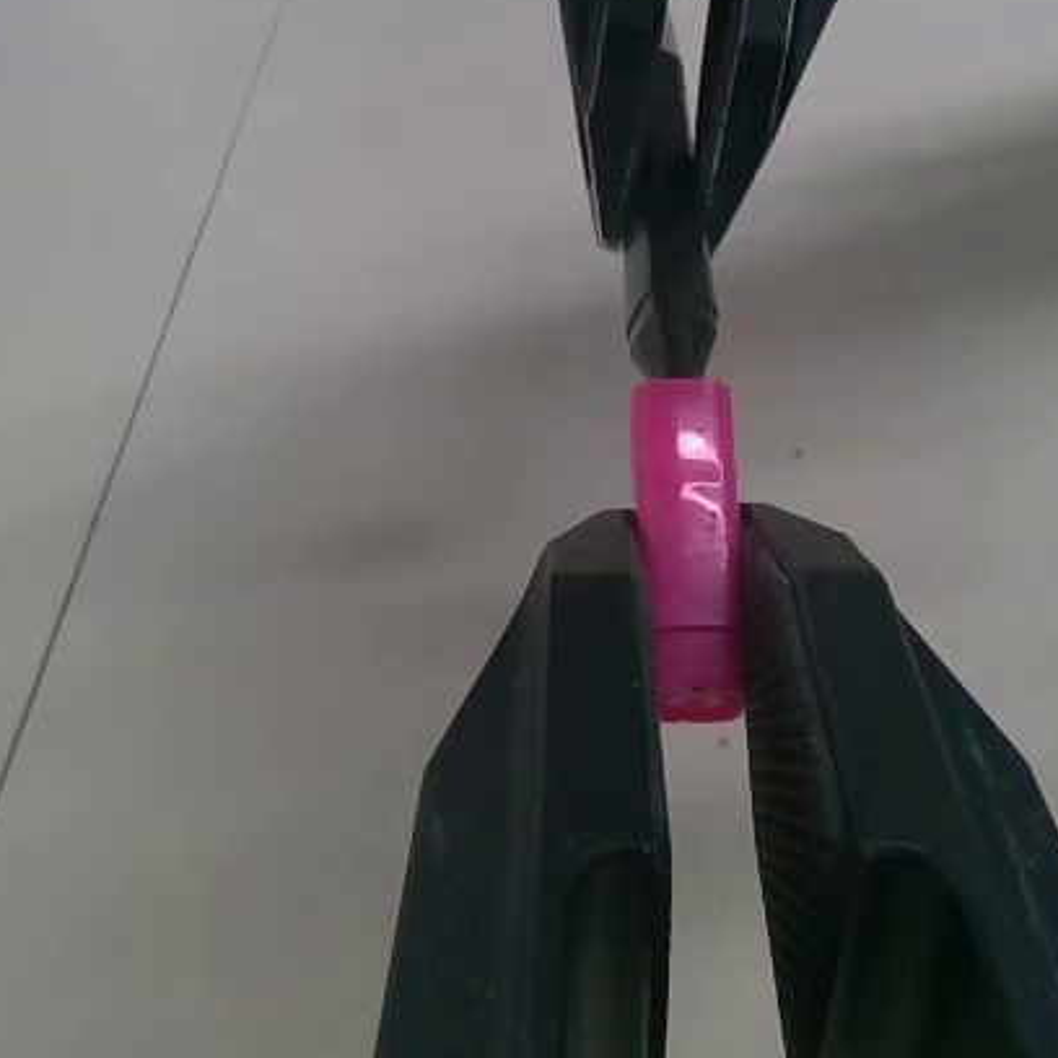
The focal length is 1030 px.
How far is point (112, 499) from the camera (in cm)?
26.3
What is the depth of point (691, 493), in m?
0.096
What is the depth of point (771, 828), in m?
0.074
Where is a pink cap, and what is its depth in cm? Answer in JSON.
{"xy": [683, 418], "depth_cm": 10.0}
